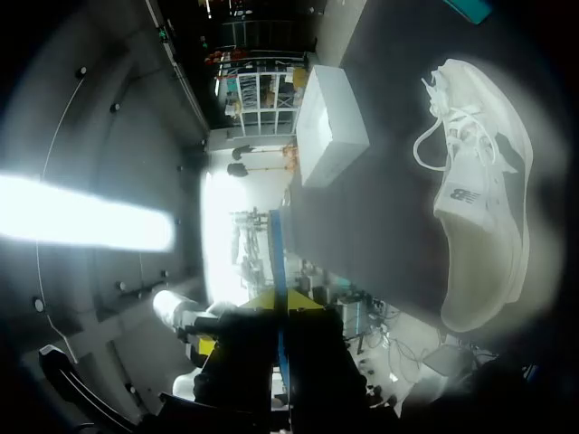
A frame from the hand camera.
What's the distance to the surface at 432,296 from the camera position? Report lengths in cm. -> Depth: 22.4 centimetres.
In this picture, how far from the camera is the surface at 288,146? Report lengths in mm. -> The surface at 288,146 sits about 4853 millimetres away.
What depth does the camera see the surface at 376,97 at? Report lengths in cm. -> The depth is 32.5 centimetres.
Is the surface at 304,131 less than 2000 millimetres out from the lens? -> Yes
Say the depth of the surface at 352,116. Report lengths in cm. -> Approximately 40.5 centimetres.
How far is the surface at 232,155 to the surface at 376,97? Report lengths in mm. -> It's about 4972 millimetres.
